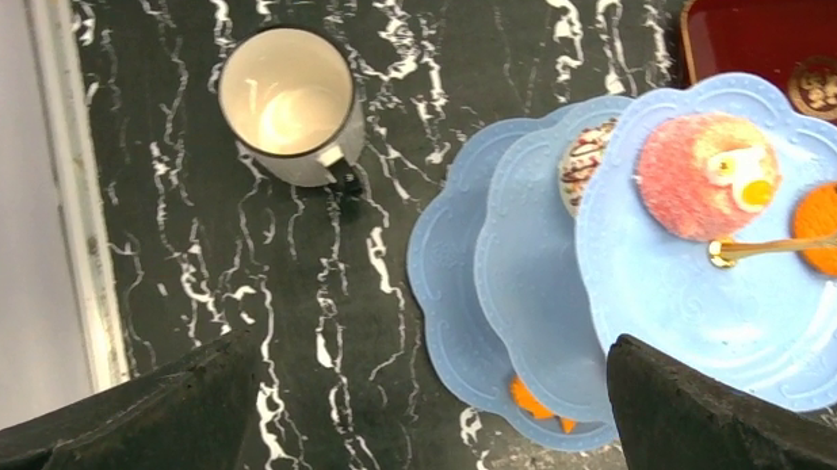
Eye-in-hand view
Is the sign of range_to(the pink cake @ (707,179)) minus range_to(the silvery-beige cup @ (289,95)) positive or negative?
Negative.
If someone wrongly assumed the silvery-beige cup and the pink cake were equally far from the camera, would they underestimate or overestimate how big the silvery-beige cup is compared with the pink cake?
Underestimate.
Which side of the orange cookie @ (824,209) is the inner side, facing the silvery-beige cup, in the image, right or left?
Left.
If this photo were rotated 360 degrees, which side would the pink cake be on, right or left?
Right.
